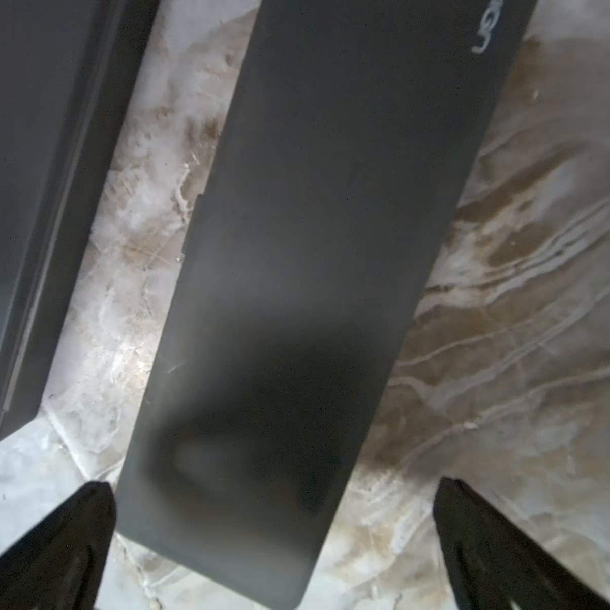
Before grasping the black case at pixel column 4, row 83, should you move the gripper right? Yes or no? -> No
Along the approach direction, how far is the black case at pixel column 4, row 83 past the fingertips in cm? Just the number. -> 5.8
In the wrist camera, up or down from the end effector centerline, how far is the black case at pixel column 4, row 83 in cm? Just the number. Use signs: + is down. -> -9.7
